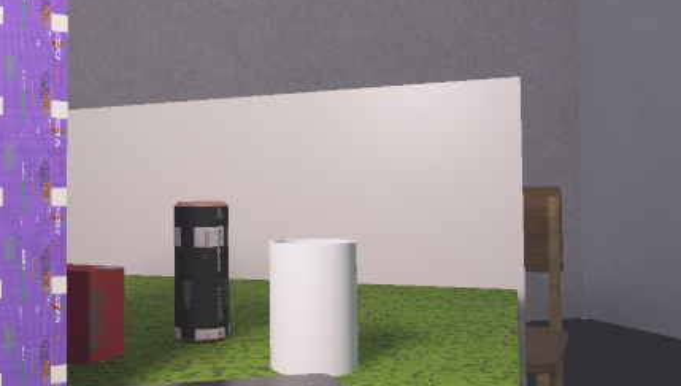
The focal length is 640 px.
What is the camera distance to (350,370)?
503 mm

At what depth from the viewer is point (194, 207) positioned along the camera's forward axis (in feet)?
1.942

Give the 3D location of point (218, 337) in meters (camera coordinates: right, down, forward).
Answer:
(-0.115, 0.137, 0.599)

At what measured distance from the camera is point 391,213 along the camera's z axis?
1.041 m

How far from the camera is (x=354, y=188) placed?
3.464ft

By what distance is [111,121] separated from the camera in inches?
46.18

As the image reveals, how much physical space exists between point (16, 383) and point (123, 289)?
182 mm

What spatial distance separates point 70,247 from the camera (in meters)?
1.193

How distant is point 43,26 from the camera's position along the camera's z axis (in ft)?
1.248

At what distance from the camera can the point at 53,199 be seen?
1.255ft

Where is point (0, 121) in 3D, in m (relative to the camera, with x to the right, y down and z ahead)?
(-0.204, -0.043, 0.365)

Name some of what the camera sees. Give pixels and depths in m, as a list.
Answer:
- can [200, 272]: 0.592 m
